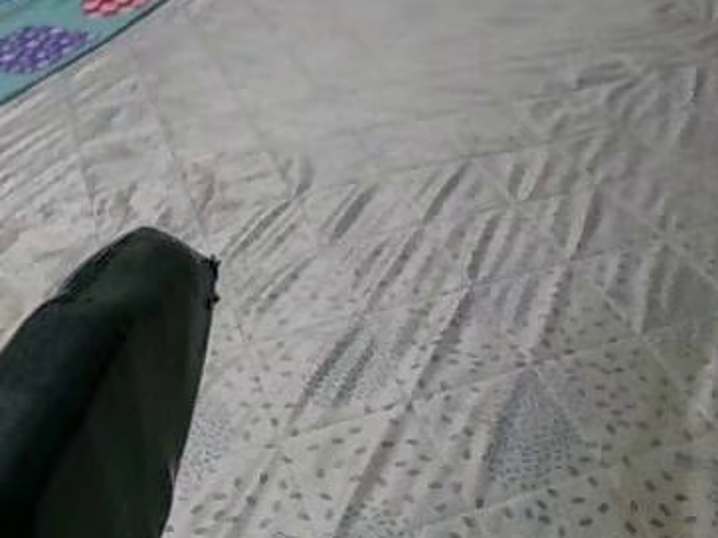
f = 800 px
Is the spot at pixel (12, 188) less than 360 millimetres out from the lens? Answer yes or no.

No.

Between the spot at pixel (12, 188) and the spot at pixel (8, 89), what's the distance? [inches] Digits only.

9.7

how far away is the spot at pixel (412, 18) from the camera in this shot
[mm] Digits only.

1115

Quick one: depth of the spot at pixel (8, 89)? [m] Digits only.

1.025

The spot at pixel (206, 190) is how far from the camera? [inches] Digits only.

31.9

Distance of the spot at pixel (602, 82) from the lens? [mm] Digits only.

933

